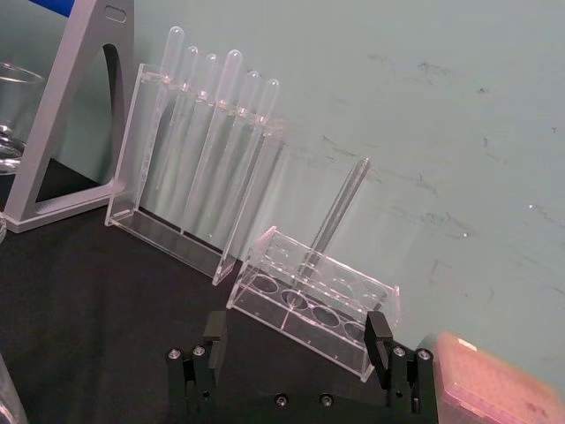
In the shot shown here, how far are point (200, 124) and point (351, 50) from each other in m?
0.185

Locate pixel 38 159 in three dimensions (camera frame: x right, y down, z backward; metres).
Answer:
(-0.229, -0.050, -0.326)

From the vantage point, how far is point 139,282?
0.342 meters

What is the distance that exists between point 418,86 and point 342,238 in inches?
6.98

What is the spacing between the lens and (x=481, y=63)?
0.315 metres

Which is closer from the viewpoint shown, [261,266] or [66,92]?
[66,92]

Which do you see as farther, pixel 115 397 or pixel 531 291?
pixel 531 291

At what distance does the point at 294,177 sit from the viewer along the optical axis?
40.1 cm

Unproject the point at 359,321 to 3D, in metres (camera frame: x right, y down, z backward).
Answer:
(0.091, 0.126, -0.397)

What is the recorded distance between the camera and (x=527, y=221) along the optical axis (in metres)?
0.336

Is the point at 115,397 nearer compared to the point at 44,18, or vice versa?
the point at 115,397

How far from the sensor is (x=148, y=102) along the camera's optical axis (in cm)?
38.0

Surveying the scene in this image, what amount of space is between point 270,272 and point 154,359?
0.573 ft

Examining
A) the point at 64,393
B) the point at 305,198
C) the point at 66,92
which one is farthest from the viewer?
the point at 305,198

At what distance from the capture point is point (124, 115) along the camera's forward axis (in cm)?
40.8

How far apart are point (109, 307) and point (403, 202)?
0.302m

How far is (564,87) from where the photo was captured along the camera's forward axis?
30.0cm

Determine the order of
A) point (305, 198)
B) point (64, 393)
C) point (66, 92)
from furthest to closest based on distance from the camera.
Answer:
1. point (305, 198)
2. point (66, 92)
3. point (64, 393)

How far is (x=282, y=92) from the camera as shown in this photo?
1.246 ft

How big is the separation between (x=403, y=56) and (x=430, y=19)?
0.123 ft

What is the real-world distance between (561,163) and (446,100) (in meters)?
0.118

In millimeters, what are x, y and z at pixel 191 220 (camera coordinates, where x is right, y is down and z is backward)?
(-116, 10, -450)

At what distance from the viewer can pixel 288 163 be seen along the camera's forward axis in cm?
39.8
